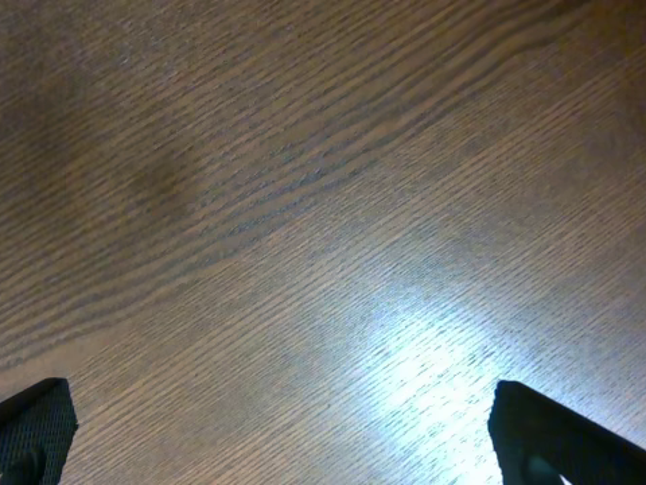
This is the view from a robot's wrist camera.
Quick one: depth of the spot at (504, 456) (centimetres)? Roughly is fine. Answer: 9 centimetres.
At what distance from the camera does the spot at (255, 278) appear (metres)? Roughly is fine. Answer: 0.18 metres.
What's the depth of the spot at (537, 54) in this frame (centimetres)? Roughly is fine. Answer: 21 centimetres.
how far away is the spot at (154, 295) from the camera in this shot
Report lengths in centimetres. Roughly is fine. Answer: 17 centimetres.
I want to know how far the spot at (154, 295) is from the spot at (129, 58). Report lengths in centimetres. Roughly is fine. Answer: 9 centimetres.
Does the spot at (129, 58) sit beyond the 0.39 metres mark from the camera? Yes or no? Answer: No.
